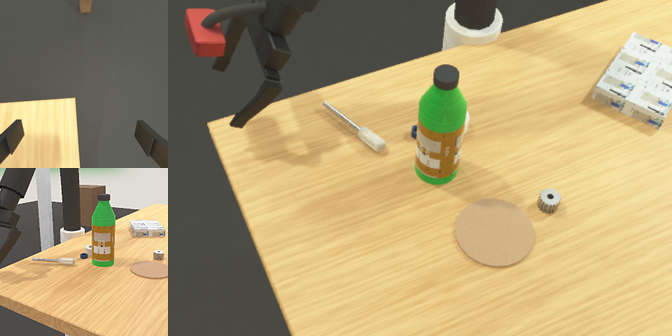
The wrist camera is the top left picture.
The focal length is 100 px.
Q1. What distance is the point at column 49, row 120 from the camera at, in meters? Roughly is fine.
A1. Roughly 0.13 meters.

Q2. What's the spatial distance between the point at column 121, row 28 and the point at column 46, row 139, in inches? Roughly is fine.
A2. Roughly 47 inches.

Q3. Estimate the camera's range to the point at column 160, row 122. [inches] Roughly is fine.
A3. Roughly 33 inches.

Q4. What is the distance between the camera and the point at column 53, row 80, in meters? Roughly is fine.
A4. Roughly 0.87 meters.

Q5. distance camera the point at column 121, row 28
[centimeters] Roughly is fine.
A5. Roughly 108 centimeters.

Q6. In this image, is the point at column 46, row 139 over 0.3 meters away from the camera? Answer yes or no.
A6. No.

